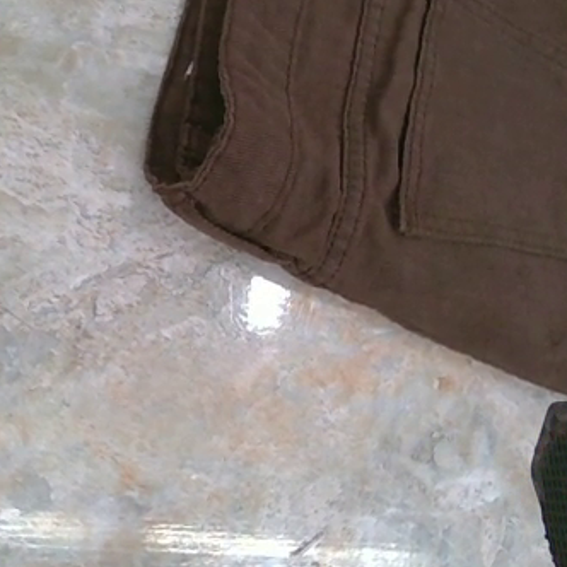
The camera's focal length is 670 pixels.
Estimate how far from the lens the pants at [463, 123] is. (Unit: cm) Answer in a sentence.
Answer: In this image, the depth of the pants is roughly 30.5 cm.
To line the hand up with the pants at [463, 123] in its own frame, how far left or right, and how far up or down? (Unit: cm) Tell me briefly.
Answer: Move 11.5 cm right and 2.8 cm down.
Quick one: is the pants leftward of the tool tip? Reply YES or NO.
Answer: NO
